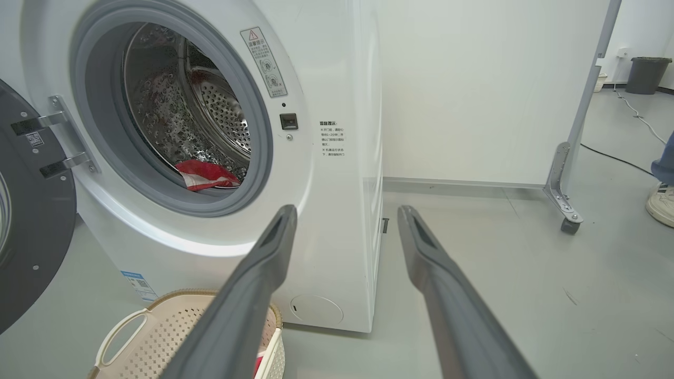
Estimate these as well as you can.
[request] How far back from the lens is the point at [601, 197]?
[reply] Approx. 0.855 metres.
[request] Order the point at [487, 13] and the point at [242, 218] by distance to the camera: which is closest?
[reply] The point at [242, 218].
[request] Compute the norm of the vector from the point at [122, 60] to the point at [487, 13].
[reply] Approx. 0.792 metres.
